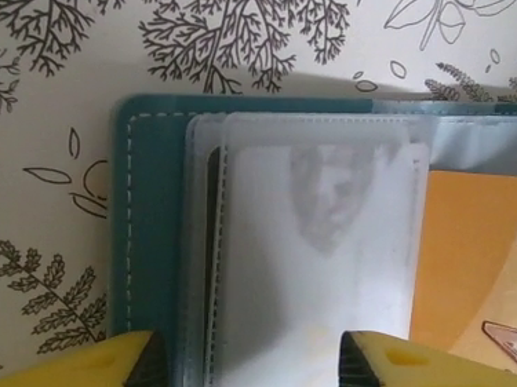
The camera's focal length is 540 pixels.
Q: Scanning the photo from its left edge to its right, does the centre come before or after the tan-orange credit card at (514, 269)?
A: before
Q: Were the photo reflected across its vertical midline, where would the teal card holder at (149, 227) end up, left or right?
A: right
